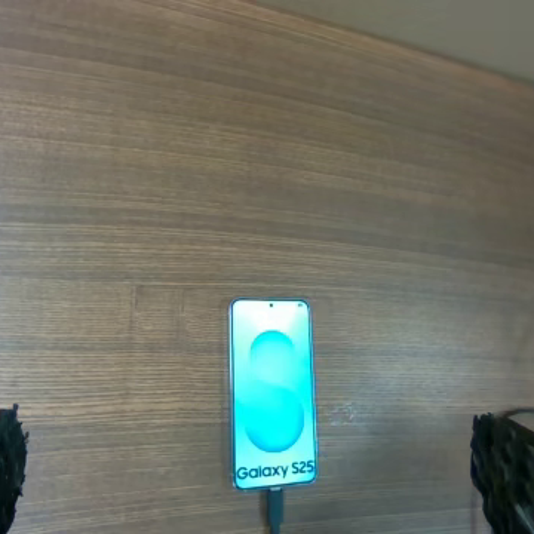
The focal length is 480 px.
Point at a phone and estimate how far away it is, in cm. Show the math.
Position in the image: (272, 325)
Edge pixels: (267, 300), (275, 485)
Span in the image = √((275 - 267)² + (485 - 300)²) = 185 px
True span ≈ 14.4 cm
Depth = focal length × true span / span in the image = 480 × 14.4 / 185 = 37.4 cm
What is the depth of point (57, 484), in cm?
32.5
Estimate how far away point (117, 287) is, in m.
0.366
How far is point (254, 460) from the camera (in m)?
0.367
